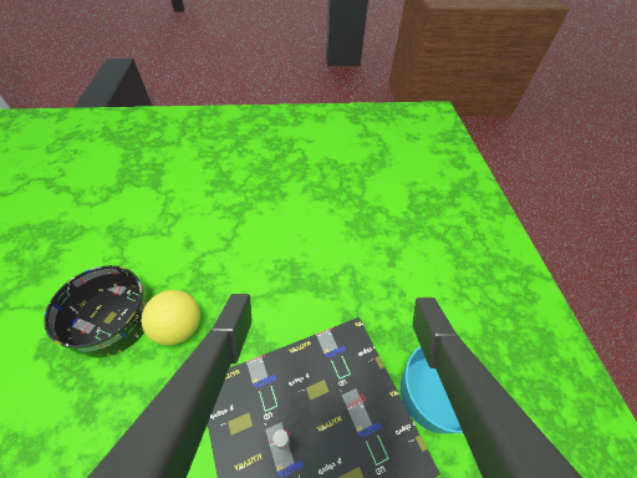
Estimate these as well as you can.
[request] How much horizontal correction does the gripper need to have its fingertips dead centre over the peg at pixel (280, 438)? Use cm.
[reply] 3.9 cm.
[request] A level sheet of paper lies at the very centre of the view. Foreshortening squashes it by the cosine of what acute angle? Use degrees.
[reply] 37 degrees.
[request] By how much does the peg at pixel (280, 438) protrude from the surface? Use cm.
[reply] 2.9 cm.
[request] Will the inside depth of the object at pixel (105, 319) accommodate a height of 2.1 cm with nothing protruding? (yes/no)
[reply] Yes.
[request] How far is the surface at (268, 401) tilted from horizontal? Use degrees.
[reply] 0 degrees.
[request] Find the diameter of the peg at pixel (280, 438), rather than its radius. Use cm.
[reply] 1.4 cm.
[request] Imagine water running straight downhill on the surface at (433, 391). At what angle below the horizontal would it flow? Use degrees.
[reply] 0 degrees.
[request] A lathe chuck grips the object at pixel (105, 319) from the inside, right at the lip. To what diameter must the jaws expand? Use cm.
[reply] 10.4 cm.
